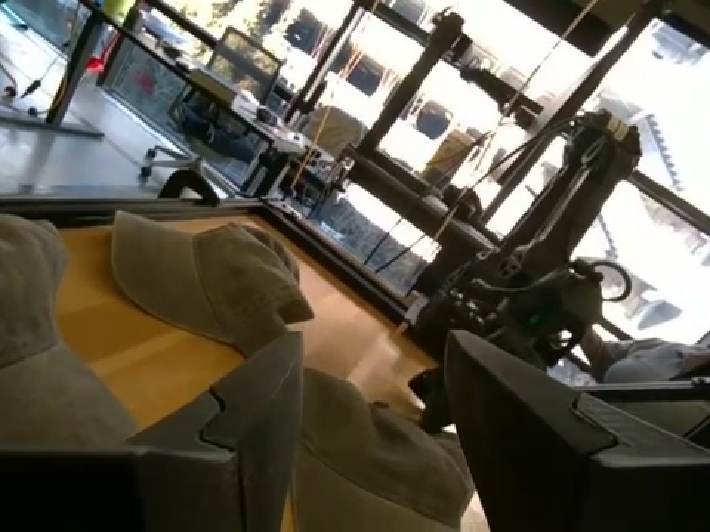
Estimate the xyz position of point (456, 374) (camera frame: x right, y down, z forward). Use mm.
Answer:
(20, 21, 96)

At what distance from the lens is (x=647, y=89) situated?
126.51 inches

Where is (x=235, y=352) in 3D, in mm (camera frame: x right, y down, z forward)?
(-112, 81, 441)

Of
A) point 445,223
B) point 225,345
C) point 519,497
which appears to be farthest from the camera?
point 445,223

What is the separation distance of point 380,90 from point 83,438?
3.48 meters

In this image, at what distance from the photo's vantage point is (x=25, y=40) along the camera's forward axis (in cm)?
364.2

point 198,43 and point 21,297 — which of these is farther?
point 198,43

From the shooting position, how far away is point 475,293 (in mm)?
727

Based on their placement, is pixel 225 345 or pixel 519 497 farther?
pixel 225 345

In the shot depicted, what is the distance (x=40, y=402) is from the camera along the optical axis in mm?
216

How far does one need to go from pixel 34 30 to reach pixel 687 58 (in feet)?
15.47

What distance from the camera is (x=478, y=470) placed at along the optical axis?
8.7 cm

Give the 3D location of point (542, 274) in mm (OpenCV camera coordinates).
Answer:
(237, 10, 631)

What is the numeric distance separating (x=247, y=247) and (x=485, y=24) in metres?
3.53

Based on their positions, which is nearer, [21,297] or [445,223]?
[21,297]

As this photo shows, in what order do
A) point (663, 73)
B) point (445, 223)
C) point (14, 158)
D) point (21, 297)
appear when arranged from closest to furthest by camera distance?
point (21, 297) < point (445, 223) < point (14, 158) < point (663, 73)

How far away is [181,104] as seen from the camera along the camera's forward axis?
327.3 centimetres

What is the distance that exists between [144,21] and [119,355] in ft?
8.88

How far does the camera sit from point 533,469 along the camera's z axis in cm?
6.8

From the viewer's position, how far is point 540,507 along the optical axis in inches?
2.62

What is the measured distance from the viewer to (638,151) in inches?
25.48

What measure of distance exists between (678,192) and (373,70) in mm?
2150

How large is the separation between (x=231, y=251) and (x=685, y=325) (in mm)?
3583
